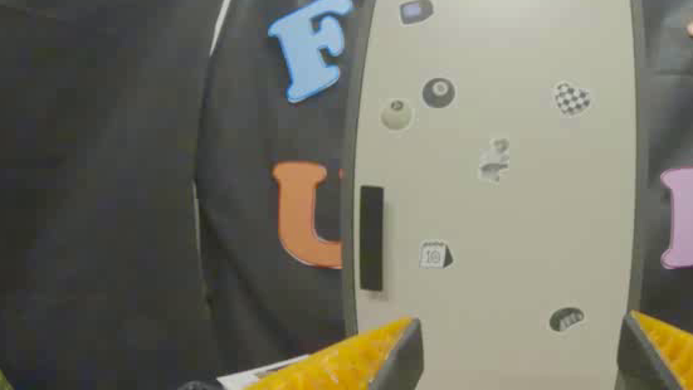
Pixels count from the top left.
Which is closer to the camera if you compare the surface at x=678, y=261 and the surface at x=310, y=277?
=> the surface at x=678, y=261
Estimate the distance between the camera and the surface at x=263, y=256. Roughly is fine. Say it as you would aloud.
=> one hundred one centimetres
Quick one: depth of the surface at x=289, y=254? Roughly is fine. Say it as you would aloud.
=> ninety-nine centimetres
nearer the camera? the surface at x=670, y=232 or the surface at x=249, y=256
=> the surface at x=670, y=232
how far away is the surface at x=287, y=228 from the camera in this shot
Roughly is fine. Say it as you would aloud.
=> ninety-nine centimetres
